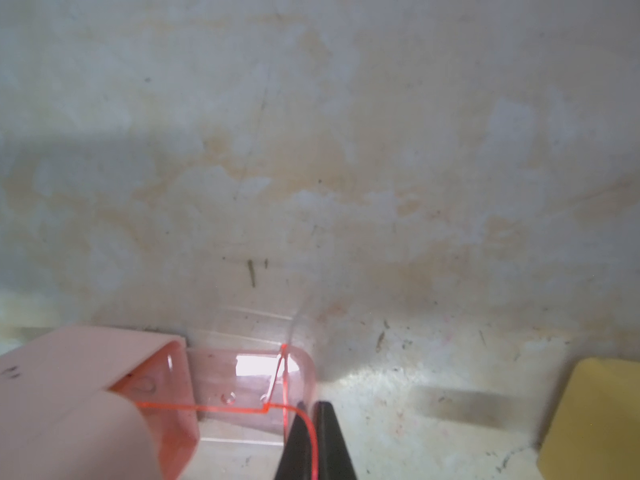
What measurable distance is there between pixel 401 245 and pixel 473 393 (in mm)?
61

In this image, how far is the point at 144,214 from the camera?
100 millimetres

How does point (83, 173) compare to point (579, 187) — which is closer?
point (579, 187)

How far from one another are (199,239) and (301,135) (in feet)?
0.170

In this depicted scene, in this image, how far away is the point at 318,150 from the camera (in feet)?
0.284

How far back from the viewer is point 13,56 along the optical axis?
92 millimetres

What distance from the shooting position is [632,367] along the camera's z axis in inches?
3.22

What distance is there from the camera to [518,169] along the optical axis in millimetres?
80

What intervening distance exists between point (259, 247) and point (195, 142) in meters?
0.039

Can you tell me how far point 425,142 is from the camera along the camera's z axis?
82 mm

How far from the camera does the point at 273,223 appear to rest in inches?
3.72

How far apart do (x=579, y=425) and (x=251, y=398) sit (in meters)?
0.116

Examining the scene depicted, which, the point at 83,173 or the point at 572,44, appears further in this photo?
the point at 83,173

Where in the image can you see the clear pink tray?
(244, 386)

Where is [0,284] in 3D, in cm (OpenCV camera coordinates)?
(-14.5, 1.9, 11.9)

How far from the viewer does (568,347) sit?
0.090m

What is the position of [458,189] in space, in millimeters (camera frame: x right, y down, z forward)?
(42, -14, 83)
